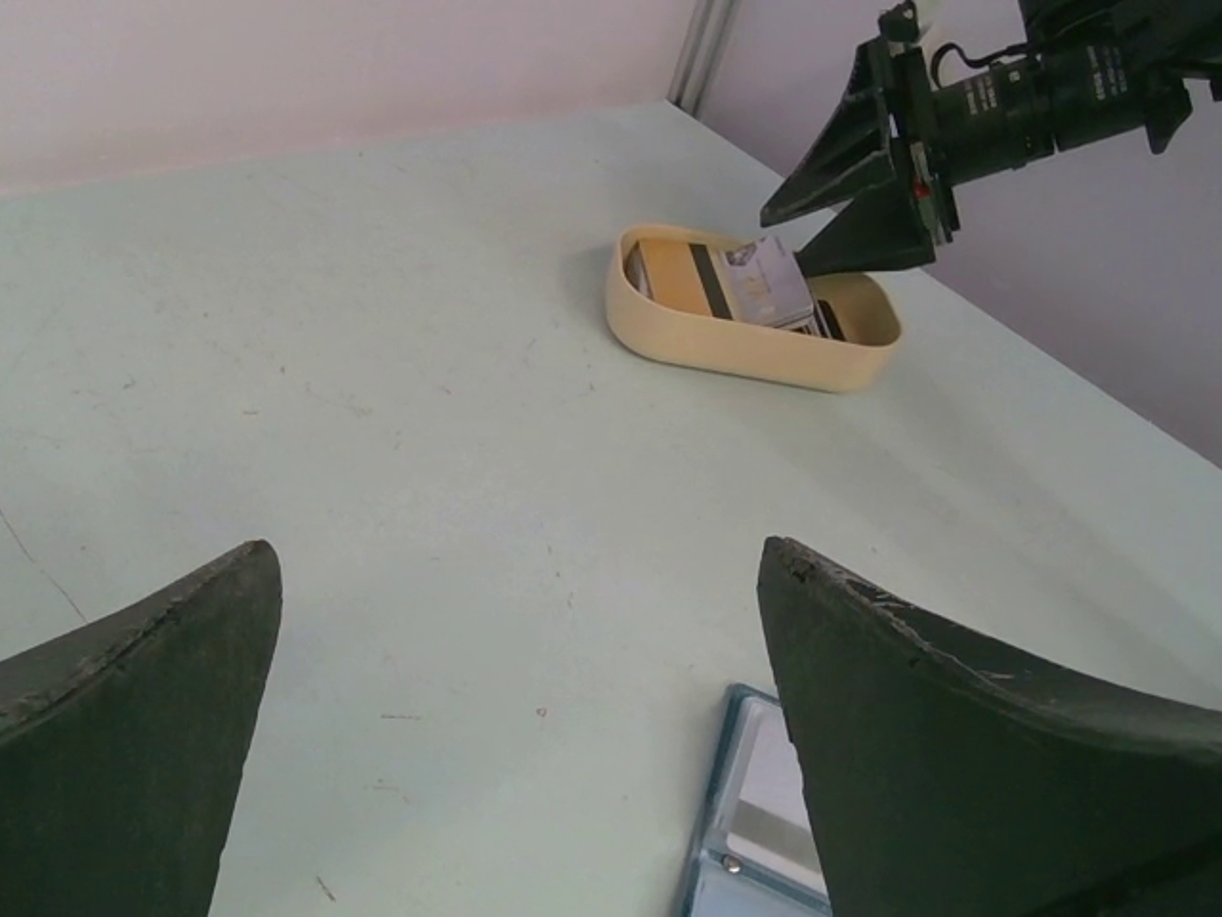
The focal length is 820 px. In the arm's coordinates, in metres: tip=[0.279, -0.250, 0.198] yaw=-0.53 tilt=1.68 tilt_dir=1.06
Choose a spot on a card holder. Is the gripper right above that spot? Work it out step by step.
Card holder: at (755, 841)
Spot straight below the gripper: (415, 907)
Gap right in the picture ≈ 0.123 m
Gap up in the picture ≈ 0.026 m
Picture right, in the arm's axes = (cos(yaw), sin(yaw)) = (cos(-0.53), sin(-0.53)) = (0.863, -0.506)
Picture up, in the arm's axes = (-sin(yaw), cos(yaw)) = (0.506, 0.863)
Move = gap right · picture right + gap up · picture up = 0.123 · (0.863, -0.506) + 0.026 · (0.506, 0.863) = (0.119, -0.040) m
Target = tip + move = (0.279, -0.250) + (0.119, -0.040) = (0.398, -0.290) m
Length of the move = √(0.119² + (-0.040)²) = 0.126 m
Lined up (within 0.02 m)? 0.126 ≥ 0.02, so no
